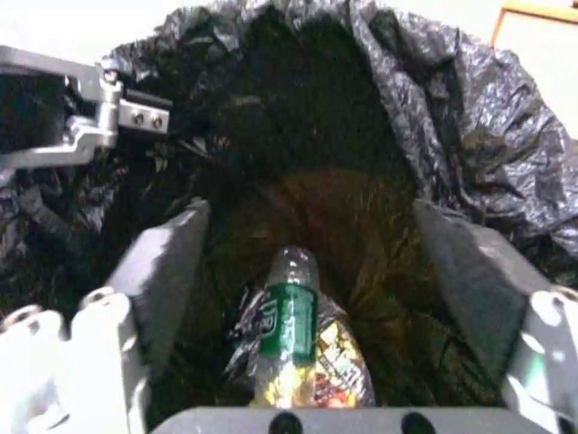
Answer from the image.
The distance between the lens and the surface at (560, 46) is 60cm.
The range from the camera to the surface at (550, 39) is 61cm.
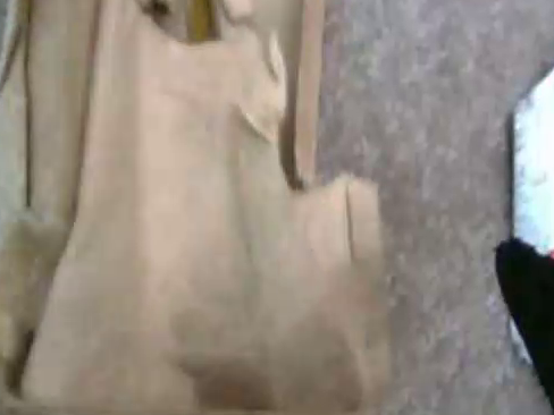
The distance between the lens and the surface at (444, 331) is 17cm.
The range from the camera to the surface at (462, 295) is 18cm.
